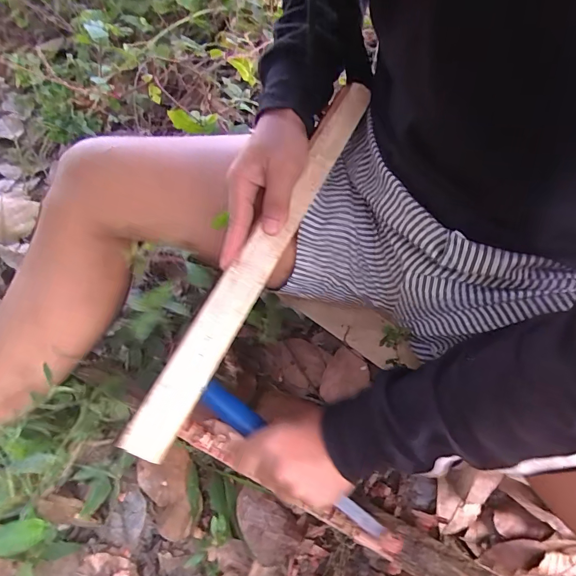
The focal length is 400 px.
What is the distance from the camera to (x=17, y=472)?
363mm

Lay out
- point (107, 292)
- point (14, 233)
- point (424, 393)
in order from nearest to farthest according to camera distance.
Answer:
point (424, 393)
point (107, 292)
point (14, 233)

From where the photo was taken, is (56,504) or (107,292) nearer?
(56,504)

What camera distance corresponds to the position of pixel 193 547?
39.0 cm

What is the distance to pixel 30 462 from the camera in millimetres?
370

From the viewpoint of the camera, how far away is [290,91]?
35.5 cm

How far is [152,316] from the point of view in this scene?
359 mm

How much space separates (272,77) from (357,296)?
0.223 meters

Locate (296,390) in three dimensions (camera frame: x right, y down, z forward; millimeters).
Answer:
(12, 123, 472)

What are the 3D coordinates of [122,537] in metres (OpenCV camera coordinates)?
(-0.166, 0.253, 0.396)

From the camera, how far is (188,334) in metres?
0.360

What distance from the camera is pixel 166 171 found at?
0.469 metres

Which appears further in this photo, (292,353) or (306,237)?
(292,353)

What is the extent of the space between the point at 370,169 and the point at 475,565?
0.364 m

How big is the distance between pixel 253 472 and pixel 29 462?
0.207 meters

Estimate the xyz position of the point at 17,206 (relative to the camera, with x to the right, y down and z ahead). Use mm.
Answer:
(-427, -128, 670)

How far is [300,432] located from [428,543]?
157 millimetres

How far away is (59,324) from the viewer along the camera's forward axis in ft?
1.410

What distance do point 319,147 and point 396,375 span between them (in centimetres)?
21.5

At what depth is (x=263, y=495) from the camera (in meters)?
0.402

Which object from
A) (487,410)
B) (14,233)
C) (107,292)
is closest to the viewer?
(487,410)

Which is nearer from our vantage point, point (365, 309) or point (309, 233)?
point (309, 233)

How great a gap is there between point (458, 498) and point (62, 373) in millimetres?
440
